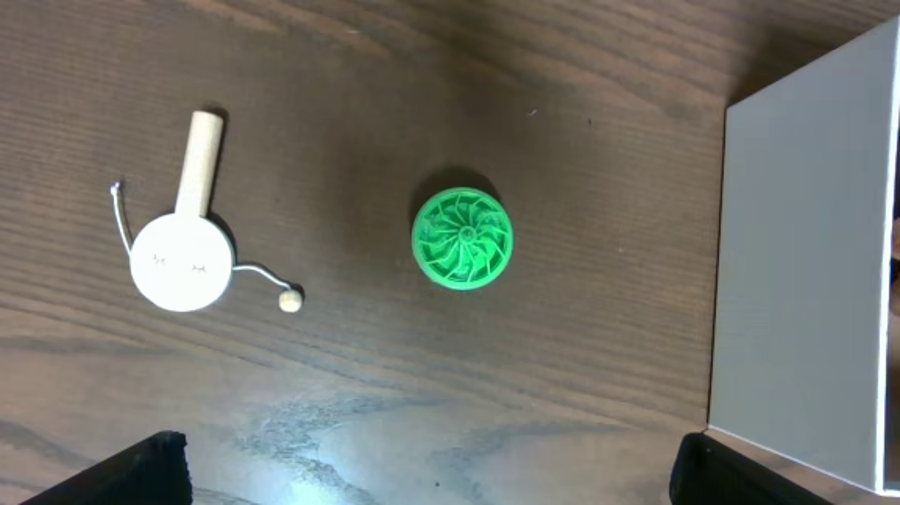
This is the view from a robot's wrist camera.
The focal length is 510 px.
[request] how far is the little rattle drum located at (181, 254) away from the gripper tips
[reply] About 0.210 meters.
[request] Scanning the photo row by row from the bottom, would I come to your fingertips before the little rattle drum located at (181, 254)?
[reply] Yes.
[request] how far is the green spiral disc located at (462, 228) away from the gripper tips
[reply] About 0.169 meters.
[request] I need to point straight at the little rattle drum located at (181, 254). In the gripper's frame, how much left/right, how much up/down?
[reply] 0.123 meters to the left and 0.029 meters down.
